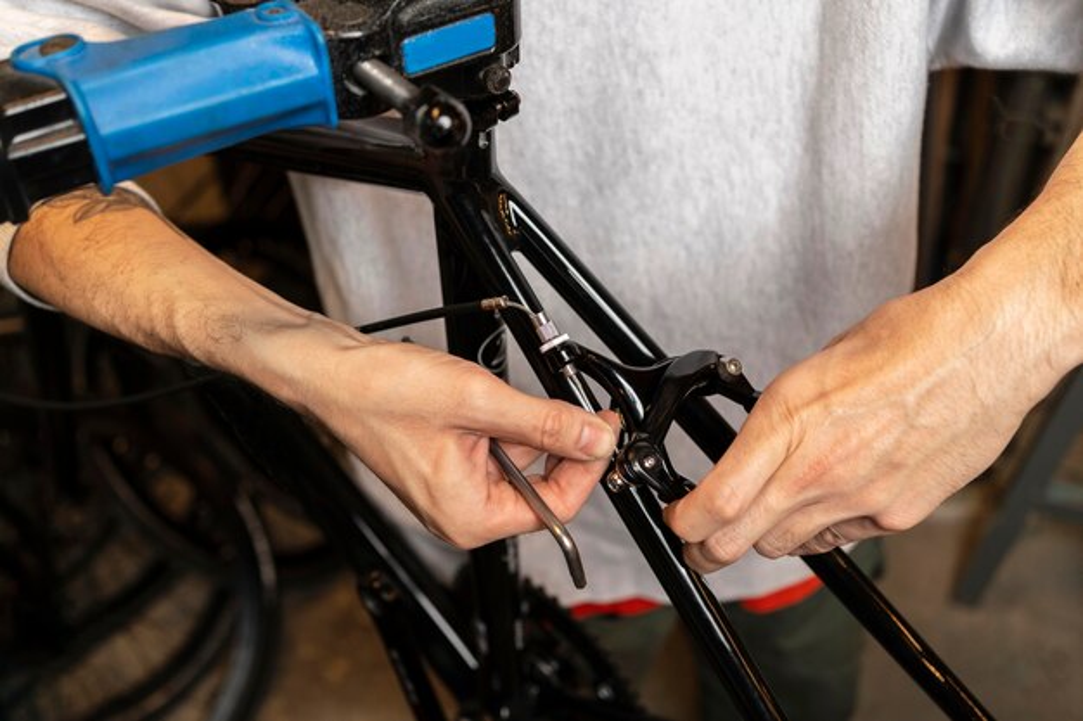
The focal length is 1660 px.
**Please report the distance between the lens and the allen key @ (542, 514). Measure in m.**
It's about 0.759 m away.

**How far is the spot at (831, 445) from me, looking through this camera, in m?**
About 0.751 m.

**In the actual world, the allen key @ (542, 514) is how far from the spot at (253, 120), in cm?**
Best guess: 21.8 cm.

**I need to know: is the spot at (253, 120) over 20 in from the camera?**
Yes.

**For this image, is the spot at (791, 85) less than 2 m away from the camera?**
Yes.

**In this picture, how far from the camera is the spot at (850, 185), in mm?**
Around 921 mm.

